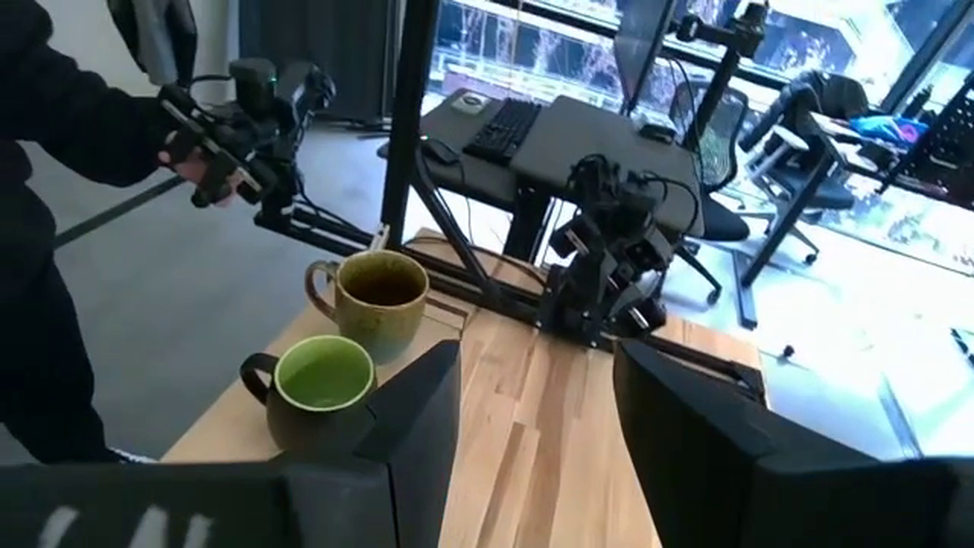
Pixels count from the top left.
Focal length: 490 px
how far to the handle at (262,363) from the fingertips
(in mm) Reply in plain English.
From the fingertips, the distance to the handle at (262,363) comes to 421 millimetres.
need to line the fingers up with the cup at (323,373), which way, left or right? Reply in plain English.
To bring the tool in line with the cup at (323,373), nudge it left.
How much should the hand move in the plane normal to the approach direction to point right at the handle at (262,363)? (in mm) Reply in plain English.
In gripper coordinates, pointing the fingers straight at the handle at (262,363) calls for a shift of 230 millimetres left and 181 millimetres down.
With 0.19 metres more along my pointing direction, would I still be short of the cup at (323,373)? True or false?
true
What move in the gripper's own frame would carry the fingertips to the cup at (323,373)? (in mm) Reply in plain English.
Measured from the fingertips in the gripper's frame, the cup at (323,373) lies 186 millimetres left, 210 millimetres down and 332 millimetres forward.
